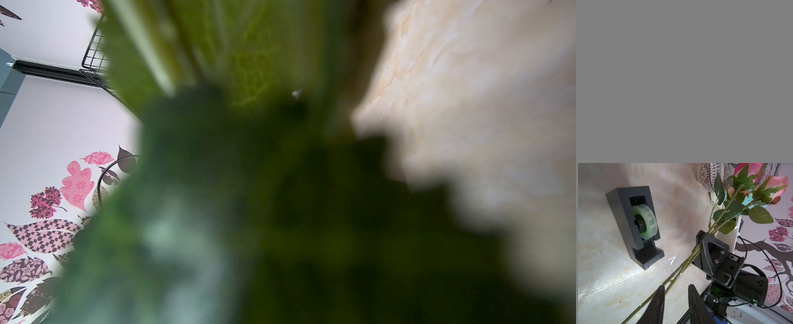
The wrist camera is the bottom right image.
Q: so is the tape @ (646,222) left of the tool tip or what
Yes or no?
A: Yes
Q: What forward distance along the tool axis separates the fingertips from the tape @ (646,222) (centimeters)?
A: 5.7 cm
